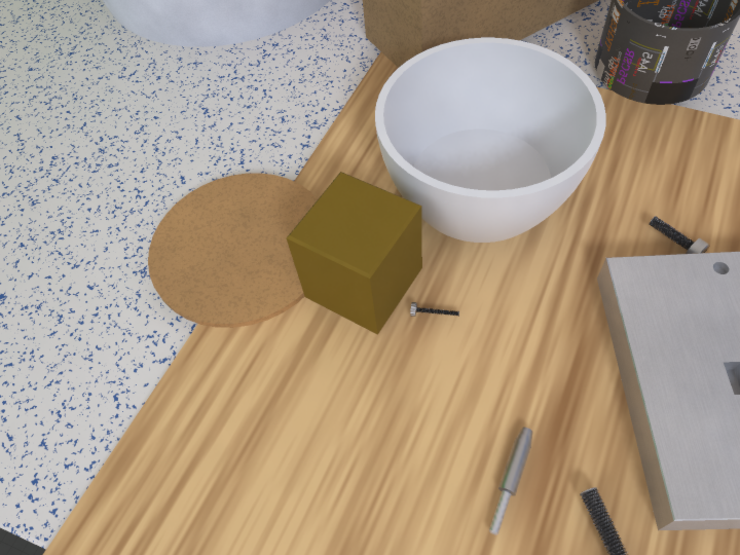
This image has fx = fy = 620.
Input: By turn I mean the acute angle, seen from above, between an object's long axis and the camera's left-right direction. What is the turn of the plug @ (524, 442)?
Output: 65°
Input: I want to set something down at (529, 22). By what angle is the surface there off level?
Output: 90°
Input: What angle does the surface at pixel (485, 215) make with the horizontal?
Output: 82°
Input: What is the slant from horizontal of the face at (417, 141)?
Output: 66°
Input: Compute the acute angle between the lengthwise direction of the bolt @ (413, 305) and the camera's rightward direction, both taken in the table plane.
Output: 9°
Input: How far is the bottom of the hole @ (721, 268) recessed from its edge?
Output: 0.5 centimetres
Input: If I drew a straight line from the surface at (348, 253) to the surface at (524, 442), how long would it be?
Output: 11.1 centimetres
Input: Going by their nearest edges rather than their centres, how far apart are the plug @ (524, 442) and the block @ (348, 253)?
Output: 8.1 centimetres
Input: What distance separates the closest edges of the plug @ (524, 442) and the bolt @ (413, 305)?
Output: 6.2 centimetres
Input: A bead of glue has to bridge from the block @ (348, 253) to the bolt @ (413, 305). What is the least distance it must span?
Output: 0.6 centimetres
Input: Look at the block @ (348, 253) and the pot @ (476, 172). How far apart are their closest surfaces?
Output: 0.9 centimetres
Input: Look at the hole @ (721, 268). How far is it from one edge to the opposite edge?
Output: 0.7 centimetres
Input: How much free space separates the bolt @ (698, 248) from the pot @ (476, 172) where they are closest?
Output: 4.5 centimetres
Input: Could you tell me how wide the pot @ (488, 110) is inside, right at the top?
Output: 10.4 centimetres
